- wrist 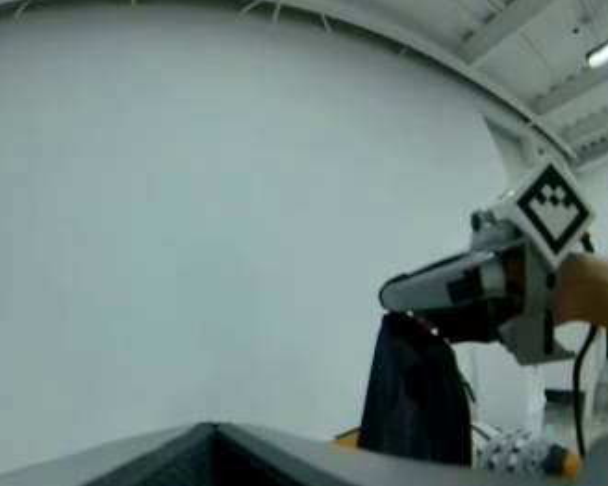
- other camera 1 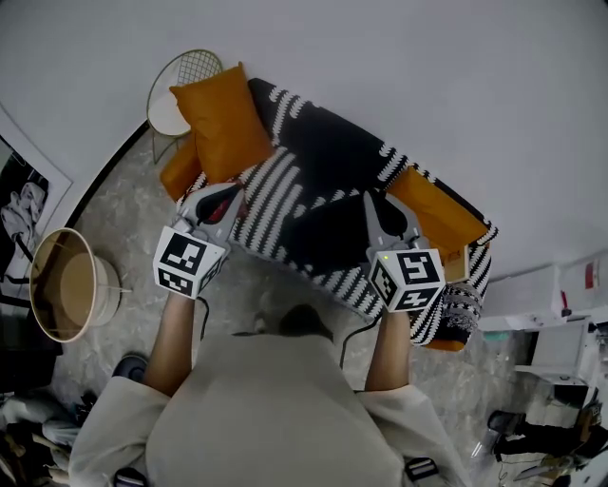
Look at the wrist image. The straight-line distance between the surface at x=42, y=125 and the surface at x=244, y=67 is 1.1 m.
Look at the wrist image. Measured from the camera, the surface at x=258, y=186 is 1.3 m away.
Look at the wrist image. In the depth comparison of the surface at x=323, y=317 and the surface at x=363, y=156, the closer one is the surface at x=323, y=317.
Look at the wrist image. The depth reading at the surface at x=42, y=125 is 0.8 m.
